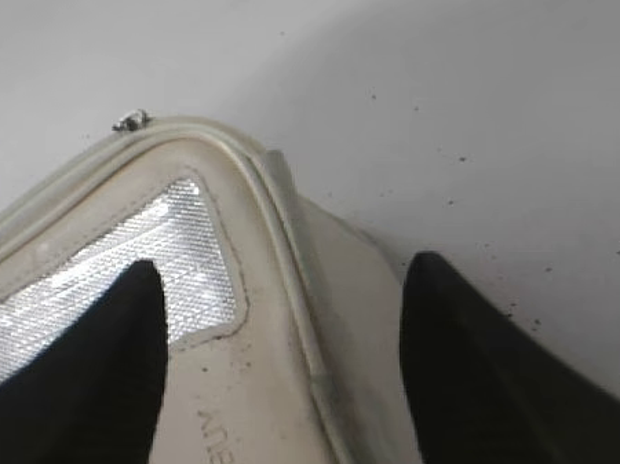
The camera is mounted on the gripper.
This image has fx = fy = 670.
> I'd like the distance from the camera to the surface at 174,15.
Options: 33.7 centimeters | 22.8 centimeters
33.7 centimeters
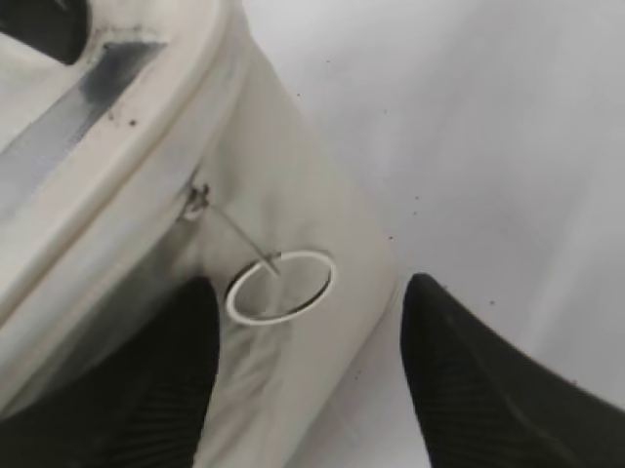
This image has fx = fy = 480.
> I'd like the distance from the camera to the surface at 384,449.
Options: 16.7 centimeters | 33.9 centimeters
16.7 centimeters
